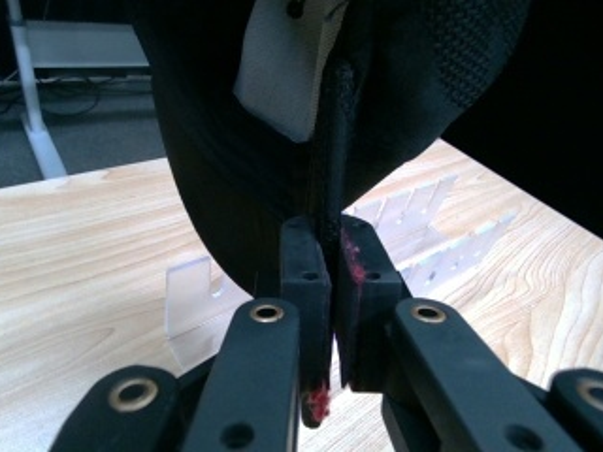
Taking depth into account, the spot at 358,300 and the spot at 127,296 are 24.9 centimetres apart.
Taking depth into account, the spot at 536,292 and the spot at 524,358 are 9.2 centimetres apart.
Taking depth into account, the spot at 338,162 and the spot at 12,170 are 153.1 centimetres apart.
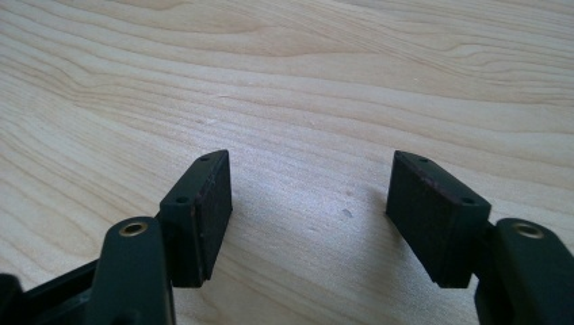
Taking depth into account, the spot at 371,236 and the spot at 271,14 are 12.9 centimetres apart.
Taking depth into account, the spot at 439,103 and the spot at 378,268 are 8.0 centimetres apart.
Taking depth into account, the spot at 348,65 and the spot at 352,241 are 8.5 centimetres apart.
